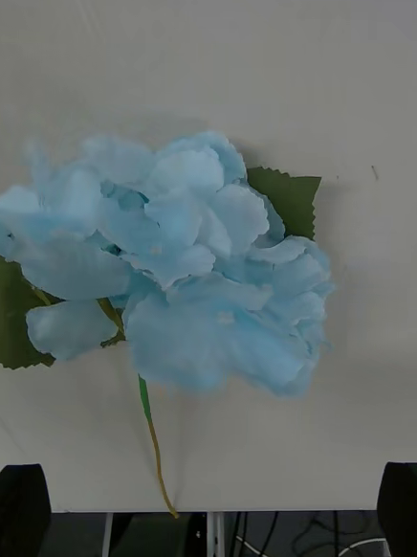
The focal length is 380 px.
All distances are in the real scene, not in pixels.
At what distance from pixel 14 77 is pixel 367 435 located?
0.918 feet

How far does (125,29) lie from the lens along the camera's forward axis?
0.514ft

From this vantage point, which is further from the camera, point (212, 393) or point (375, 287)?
point (212, 393)

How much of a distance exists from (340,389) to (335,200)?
4.57 inches

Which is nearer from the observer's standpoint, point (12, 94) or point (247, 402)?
point (12, 94)

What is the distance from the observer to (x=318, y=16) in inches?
5.74

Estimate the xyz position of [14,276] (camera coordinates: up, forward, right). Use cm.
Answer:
(0.1, 17.3, -9.0)

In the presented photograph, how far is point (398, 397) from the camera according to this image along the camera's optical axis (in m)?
0.221

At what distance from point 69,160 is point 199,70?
0.247 feet

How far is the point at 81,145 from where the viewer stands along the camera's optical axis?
0.593ft

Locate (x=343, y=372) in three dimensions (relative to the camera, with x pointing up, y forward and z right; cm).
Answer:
(-5.5, 21.9, 7.9)

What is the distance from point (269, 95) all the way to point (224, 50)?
0.025m

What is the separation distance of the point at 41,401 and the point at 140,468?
0.093 metres

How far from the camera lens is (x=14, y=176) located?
0.194 m

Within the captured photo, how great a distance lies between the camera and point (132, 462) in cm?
28.8

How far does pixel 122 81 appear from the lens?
0.545 ft

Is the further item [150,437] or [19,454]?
[19,454]

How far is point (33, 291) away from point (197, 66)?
0.126 metres

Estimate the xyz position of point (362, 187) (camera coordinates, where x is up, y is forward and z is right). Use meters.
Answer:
(0.041, 0.171, 0.070)

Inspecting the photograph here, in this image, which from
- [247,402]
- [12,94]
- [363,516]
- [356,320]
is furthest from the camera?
[363,516]

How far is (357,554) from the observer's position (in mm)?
1443

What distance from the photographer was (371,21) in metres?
0.144

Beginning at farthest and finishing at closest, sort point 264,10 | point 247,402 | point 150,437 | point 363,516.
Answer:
point 363,516 → point 150,437 → point 247,402 → point 264,10
